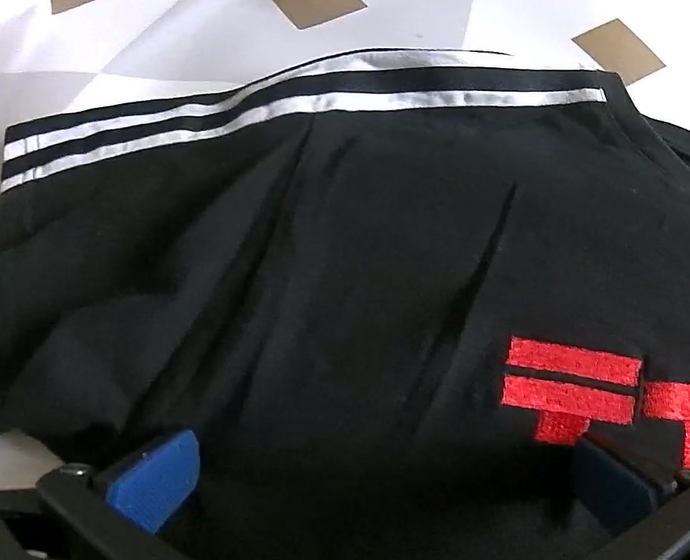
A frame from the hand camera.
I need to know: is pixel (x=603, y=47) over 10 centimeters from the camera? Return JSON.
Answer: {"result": true}
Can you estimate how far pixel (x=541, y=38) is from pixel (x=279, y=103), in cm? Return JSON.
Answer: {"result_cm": 15.5}
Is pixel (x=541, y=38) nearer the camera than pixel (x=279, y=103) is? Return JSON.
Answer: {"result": false}
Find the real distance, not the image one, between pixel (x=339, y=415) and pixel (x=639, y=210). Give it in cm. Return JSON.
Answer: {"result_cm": 12.4}
